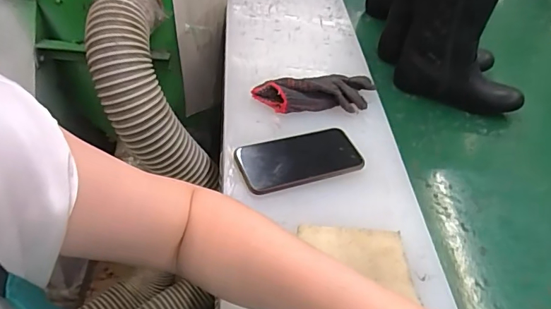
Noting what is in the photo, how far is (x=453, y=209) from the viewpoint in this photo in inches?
24.21

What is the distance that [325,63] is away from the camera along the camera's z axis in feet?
2.446

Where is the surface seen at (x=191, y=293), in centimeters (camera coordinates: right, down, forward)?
(-21.8, 36.0, 113.8)

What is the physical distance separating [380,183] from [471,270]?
15.7cm

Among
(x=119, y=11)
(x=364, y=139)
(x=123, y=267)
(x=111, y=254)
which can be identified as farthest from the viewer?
(x=123, y=267)

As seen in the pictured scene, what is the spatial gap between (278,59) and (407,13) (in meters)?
0.260

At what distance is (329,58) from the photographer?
75.6 centimetres

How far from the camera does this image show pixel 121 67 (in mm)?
726

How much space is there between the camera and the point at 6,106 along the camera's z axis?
0.754ft

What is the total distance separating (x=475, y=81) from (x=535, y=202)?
0.220 meters

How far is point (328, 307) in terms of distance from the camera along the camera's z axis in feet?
0.944

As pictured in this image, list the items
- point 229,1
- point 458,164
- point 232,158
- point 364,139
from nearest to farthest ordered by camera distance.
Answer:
point 232,158 < point 364,139 < point 458,164 < point 229,1

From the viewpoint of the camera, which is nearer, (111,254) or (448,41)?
(111,254)

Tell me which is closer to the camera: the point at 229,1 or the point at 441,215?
the point at 441,215

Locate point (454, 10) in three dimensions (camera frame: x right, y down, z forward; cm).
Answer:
(29.7, -24.0, 73.2)

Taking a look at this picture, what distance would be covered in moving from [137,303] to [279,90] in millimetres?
787

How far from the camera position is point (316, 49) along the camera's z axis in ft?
2.518

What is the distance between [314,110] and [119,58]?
33.6 cm

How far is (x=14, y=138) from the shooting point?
0.745 ft

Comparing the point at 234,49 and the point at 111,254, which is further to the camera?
the point at 234,49

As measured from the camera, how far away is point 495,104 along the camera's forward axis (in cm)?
76.8

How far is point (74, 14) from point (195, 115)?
1.123ft

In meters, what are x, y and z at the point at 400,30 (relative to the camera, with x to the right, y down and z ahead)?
(0.237, -0.234, 0.831)
